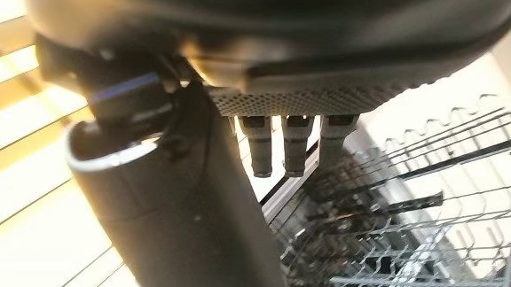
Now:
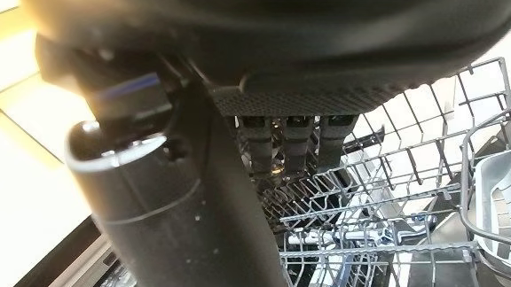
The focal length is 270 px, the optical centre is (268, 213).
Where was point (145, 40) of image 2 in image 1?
on the gripper
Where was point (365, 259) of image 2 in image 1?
out of view
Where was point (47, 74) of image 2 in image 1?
on the gripper
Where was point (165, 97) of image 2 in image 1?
on the gripper
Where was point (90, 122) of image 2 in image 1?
on the gripper
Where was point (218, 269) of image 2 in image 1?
on the gripper
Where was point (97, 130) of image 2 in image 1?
on the gripper
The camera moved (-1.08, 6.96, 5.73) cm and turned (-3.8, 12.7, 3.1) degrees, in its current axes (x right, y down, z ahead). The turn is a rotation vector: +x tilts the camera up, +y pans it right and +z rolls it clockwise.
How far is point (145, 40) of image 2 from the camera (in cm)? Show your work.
In image 1: it moves with the camera, so can't triangulate
Depth by eye ≈ 4.4 cm
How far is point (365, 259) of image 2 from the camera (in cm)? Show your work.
In image 1: out of view, so can't triangulate
Depth by eye ≈ 38.4 cm
